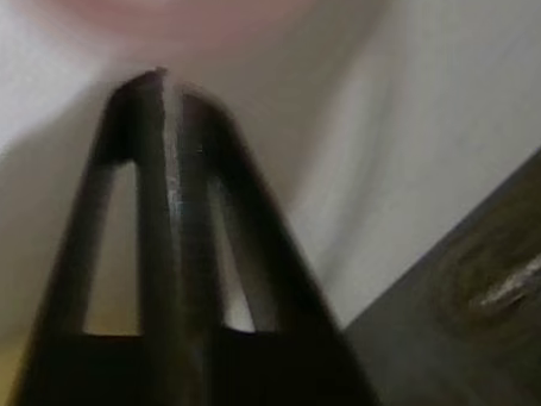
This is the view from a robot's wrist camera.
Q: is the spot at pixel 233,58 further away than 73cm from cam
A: no
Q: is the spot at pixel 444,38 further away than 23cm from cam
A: yes
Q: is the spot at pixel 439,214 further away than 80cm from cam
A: no
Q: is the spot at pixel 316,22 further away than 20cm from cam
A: yes
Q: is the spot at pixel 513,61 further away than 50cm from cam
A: no
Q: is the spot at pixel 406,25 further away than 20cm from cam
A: yes
